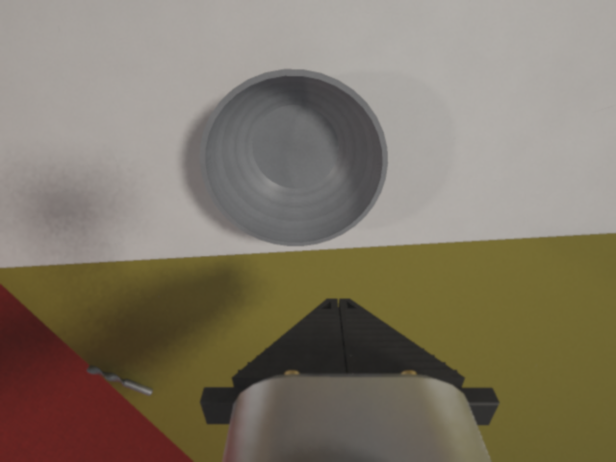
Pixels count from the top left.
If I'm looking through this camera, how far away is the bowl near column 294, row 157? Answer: 0.225 m
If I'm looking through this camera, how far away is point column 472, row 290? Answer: 0.296 m
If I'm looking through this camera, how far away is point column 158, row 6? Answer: 0.183 m
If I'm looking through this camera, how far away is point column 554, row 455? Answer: 0.457 m
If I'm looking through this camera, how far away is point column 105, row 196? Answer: 0.244 m
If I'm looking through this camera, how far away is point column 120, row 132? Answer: 0.219 m
